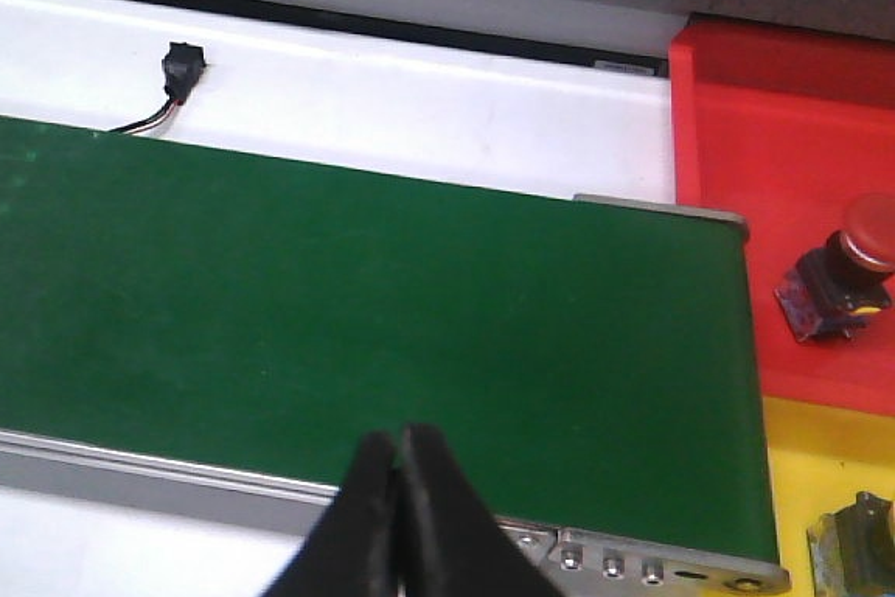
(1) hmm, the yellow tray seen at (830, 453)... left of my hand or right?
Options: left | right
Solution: right
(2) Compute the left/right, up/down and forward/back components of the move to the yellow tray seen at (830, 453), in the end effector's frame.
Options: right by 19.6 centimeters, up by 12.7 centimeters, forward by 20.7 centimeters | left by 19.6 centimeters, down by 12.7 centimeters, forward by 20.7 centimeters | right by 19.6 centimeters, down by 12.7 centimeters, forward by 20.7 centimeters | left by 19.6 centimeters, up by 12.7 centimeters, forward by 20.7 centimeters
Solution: right by 19.6 centimeters, down by 12.7 centimeters, forward by 20.7 centimeters
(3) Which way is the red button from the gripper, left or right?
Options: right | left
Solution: right
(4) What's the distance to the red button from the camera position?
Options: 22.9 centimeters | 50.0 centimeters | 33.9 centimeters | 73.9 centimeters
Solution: 33.9 centimeters
